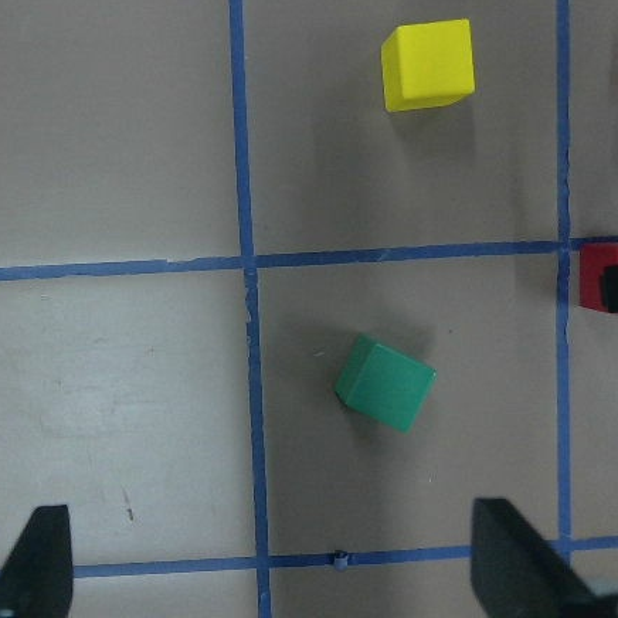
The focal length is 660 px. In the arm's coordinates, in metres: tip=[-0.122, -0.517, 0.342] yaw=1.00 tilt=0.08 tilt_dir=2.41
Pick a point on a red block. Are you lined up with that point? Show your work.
Red block: pixel (597, 255)
Going straight down, the gripper lands at: (229, 342)
Gap right in the picture ≈ 0.271 m
Gap up in the picture ≈ 0.060 m
Picture right, in the arm's axes = (cos(yaw), sin(yaw)) = (cos(1.00), sin(1.00)) = (0.540, 0.841)
Picture up, in the arm's axes = (-sin(yaw), cos(yaw)) = (-0.841, 0.540)
Move = gap right × picture right + gap up × picture up = 0.271 × (0.540, 0.841) + 0.060 × (-0.841, 0.540) = (0.096, 0.260) m
New position = tip + move = (-0.122, -0.517) + (0.096, 0.260) = (-0.026, -0.257) m
Distance to move = √(0.096² + 0.260²) = 0.277 m
Lined up (within 0.02 m)? 0.277 ≥ 0.02, so no
